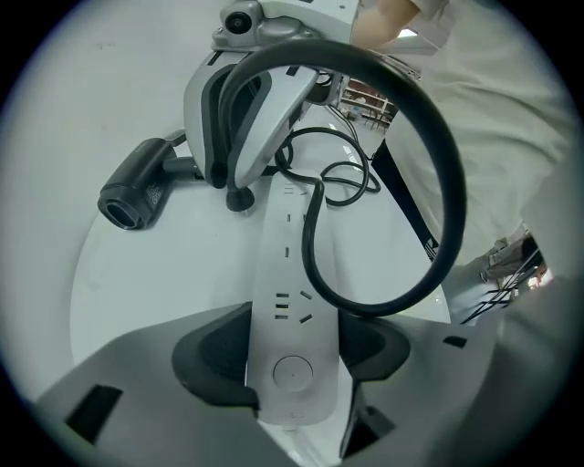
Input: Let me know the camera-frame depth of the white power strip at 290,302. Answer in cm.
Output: The depth of the white power strip at 290,302 is 8.0cm.
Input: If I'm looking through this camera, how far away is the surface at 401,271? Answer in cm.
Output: From where the picture was taken, the surface at 401,271 is about 13.1cm away.
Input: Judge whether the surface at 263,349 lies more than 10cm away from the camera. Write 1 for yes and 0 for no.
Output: 0
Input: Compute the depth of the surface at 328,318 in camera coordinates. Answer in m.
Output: Measured from the camera, the surface at 328,318 is 0.074m away.
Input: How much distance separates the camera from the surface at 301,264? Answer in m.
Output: Seen from the camera, the surface at 301,264 lies at a depth of 0.093m.
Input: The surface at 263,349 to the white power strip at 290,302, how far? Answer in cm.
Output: Measured point to point, the surface at 263,349 and the white power strip at 290,302 are 3.3cm apart.
